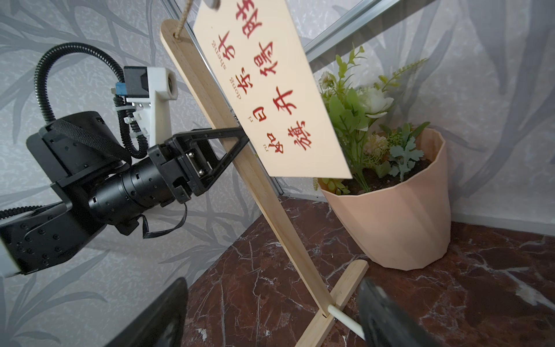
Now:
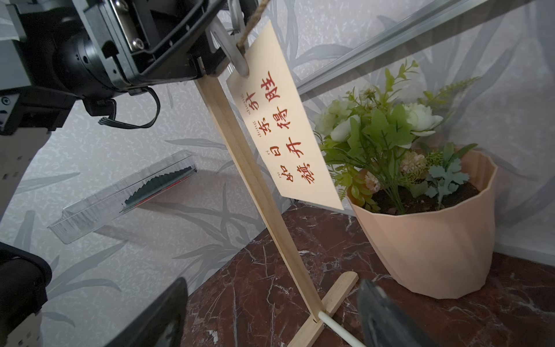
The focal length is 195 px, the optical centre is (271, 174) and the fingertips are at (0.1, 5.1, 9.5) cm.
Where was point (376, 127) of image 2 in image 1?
[334, 113]
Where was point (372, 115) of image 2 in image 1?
[330, 101]
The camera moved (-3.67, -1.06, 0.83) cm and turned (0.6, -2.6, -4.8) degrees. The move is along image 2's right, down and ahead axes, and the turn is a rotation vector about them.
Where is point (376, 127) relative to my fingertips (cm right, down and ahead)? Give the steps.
Same point in image 1: (334, 113)
Lens distortion: small
With the camera's turn undone = (334, 113) rotated by (-0.6, 2.6, 4.8) degrees = (349, 120)
Shift in x = 349 - 376 = -27 px
Pixels from centre = 349 - 271 = 78 px
Depth = (focal length · move right - pixels from centre · move ahead) / shift = (195 · (-3.67) - 78 · 0.83) / (-27) = (-715.65 - 64.74) / (-27) = -780.39 / (-27) = 28.9 cm
Right of the camera ≈ 15.6 cm
Down from the camera ≈ -6.5 cm
From the fingertips = (right, down, depth) - fingertips = (15.6, -6.5, 28.9) - (0.1, 5.1, 9.5) = (15.5, -11.6, 19.4) cm
Would closing now pinch that exact spot? no
